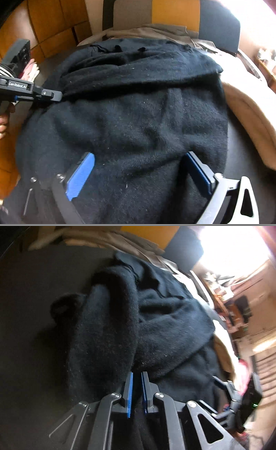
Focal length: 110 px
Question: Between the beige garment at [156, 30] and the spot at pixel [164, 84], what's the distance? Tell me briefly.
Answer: Straight line: 705 mm.

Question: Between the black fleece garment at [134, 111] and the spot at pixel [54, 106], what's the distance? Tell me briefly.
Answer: Straight line: 153 mm.

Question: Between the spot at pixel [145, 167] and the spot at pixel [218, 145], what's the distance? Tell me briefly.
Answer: Straight line: 92 mm.

